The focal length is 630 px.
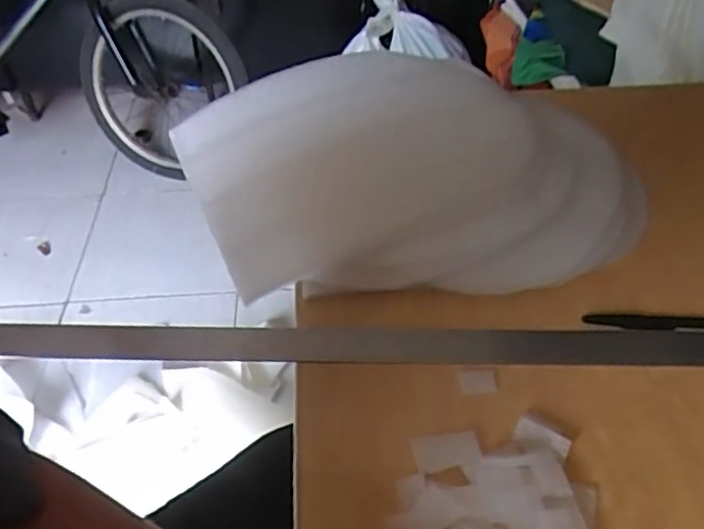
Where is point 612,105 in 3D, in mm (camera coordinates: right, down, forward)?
(262, -160, 627)

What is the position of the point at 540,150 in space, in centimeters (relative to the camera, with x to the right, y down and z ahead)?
(15.8, -9.6, 52.3)

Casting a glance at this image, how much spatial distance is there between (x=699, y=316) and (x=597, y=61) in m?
0.938

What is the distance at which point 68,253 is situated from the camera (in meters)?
1.557

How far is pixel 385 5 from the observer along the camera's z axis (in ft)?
5.101

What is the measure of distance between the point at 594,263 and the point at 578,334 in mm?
68

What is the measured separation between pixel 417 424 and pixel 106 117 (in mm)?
1605

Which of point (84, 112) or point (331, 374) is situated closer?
point (331, 374)

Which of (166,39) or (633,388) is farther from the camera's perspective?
(166,39)

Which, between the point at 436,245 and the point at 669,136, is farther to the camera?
the point at 669,136

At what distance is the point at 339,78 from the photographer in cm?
61.0

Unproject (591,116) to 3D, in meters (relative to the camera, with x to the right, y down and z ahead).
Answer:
(0.228, -0.141, 0.596)

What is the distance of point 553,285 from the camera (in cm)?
47.0

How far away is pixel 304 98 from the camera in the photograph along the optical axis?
602 millimetres

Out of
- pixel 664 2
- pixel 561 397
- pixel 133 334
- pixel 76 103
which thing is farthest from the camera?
pixel 76 103

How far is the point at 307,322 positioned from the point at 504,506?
187 mm

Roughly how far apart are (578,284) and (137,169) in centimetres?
151.9

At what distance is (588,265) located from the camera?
482mm

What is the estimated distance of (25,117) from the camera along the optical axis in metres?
1.902

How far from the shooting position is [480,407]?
1.323ft

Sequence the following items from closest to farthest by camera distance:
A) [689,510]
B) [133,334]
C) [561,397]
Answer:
[689,510], [561,397], [133,334]

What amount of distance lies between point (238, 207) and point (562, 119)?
30.3 centimetres

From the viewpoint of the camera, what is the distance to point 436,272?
46.6 centimetres
